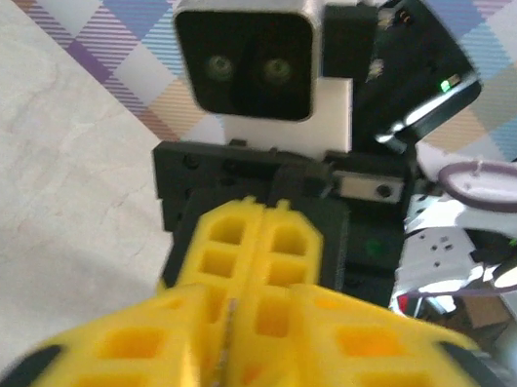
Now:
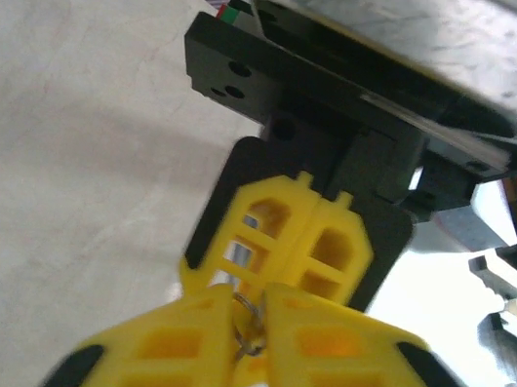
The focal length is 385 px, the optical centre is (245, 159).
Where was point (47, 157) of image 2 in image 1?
[5, 296]
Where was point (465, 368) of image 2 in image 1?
out of view
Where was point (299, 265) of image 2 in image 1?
moved
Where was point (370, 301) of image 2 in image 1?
moved
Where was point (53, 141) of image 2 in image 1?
[14, 281]
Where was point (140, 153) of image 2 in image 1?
[94, 297]
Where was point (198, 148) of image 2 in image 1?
[149, 294]
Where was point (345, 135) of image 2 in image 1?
moved
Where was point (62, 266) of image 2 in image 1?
out of view
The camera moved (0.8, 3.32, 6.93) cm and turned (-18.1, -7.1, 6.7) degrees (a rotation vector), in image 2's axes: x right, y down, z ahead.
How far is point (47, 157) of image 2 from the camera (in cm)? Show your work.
Match in image 1: (5, 296)
Lens distortion: small
With the camera's turn undone = (5, 296) rotated by (18.1, 7.1, -6.7) degrees = (88, 186)
Disparity in x = 88 − 47 = 41 px
Pixels from centre = 88 − 245 = -157 px
Depth = (focal length × move right − pixels from centre × move ahead) / disparity = (385 × 0.8 − (-157) × 6.93) / 41 = (308 − (-1088.01)) / 41 = 1396.01 / 41 = 34.0 cm
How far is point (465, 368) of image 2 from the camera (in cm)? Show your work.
Match in image 1: out of view, so can't triangulate
Estimated depth ≈ 57.0 cm
